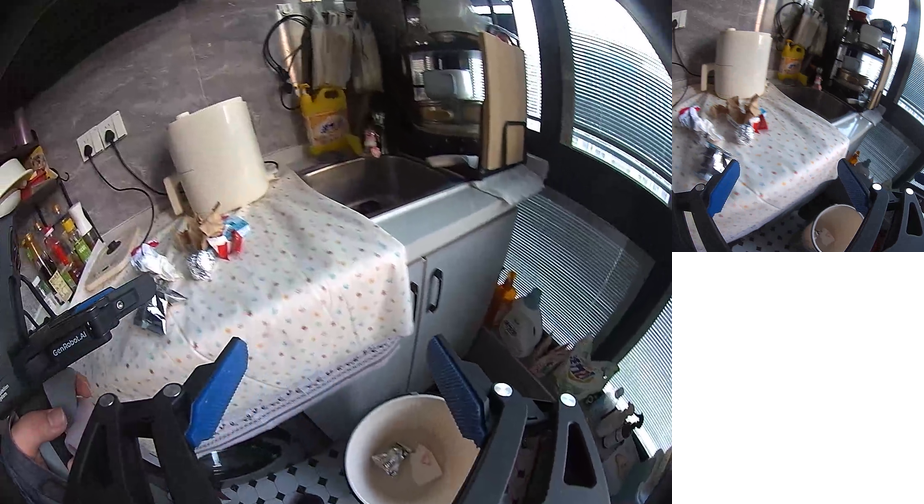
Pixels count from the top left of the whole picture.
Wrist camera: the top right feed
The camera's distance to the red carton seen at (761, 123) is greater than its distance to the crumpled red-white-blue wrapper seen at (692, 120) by 4.0in.
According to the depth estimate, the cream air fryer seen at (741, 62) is 14.3in from the camera.
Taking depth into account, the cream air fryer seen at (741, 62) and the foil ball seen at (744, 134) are 9.9in apart.
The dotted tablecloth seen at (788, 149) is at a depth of 12.4in.
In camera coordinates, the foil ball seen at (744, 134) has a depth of 10.9in.
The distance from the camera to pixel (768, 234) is 30.0in.
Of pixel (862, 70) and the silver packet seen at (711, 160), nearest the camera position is the silver packet seen at (711, 160).
